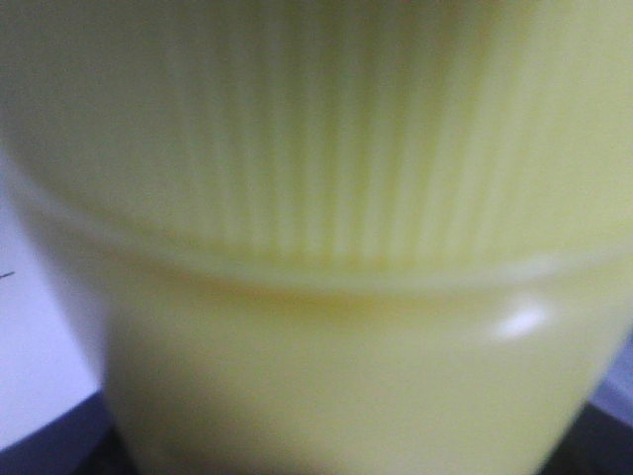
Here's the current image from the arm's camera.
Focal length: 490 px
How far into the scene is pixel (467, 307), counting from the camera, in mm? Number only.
243
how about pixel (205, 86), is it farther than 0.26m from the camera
no
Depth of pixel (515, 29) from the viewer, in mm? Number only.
183
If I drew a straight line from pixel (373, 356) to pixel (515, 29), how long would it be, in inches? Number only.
5.7
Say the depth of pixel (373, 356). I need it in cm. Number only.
9.8
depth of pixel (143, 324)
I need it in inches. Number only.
5.3
